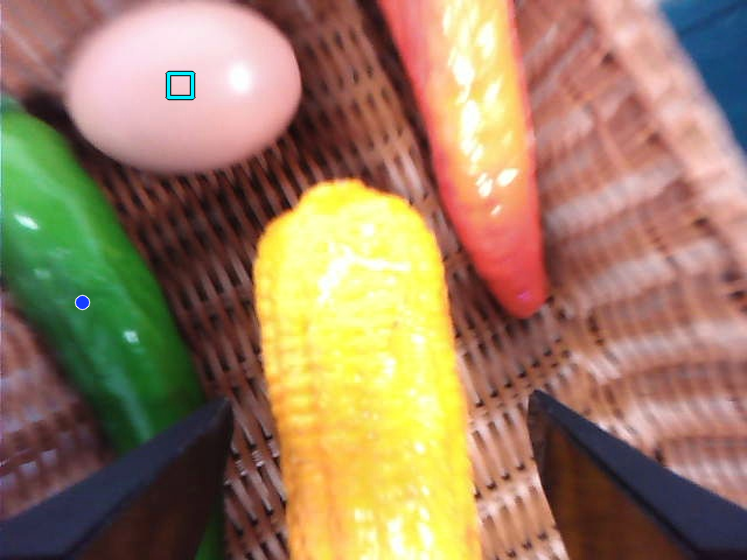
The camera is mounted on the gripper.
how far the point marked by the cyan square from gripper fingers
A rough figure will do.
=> About 10 cm.
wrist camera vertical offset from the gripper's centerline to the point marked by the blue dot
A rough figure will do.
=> 2 cm up.
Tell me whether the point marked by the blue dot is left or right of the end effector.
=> Left.
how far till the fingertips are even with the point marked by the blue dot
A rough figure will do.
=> About 2 cm.
